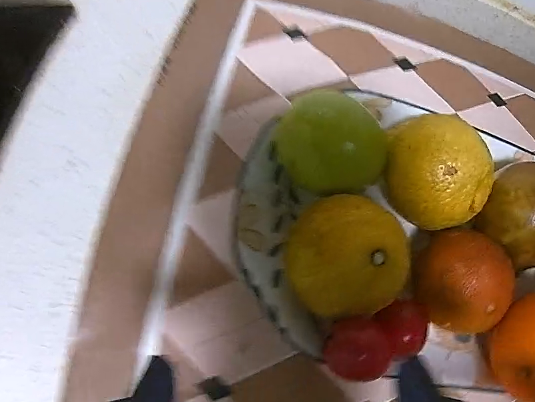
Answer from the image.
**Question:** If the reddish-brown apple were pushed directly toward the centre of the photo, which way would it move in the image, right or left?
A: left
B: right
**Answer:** A

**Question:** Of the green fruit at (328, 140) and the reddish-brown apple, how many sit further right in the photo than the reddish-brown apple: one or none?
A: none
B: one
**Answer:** A

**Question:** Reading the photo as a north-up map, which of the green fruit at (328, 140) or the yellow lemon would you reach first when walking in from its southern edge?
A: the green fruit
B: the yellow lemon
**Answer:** B

